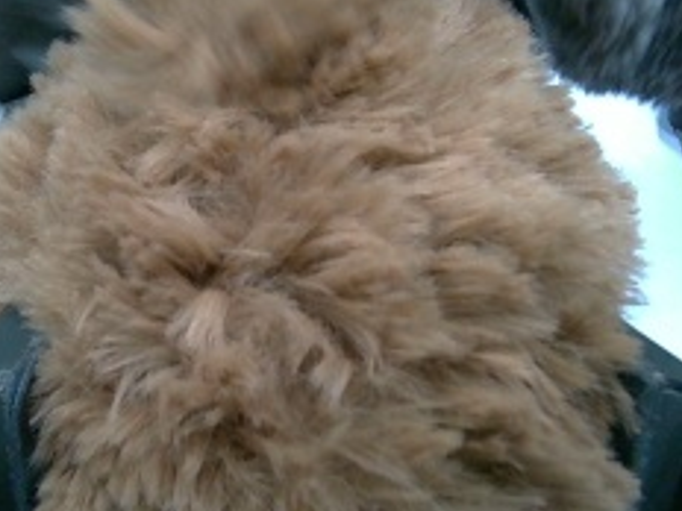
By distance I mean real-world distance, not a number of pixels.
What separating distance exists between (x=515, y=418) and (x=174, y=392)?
0.113 feet

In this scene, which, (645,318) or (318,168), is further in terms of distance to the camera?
(645,318)

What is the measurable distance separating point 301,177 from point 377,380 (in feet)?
0.074

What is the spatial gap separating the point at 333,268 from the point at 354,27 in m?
0.028

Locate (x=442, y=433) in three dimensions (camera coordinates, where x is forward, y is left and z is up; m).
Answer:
(0.065, -0.010, -0.018)

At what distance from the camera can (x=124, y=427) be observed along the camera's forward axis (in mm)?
65

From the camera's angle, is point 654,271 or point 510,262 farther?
point 654,271

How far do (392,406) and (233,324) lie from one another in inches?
0.72

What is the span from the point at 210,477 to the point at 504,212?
0.041m

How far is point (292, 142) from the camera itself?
7.0cm

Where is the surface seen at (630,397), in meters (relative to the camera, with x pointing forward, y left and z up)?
(0.078, -0.033, -0.016)

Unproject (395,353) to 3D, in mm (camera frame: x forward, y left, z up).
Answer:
(66, -5, -10)

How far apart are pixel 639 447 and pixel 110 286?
6.2 cm

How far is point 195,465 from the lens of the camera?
0.063m

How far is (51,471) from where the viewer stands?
2.73 inches

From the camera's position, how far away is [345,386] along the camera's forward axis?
0.213ft

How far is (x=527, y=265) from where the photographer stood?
0.072 m

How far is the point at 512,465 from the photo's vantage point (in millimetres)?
68

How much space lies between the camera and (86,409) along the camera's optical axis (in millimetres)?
67

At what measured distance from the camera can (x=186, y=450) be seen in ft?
0.208
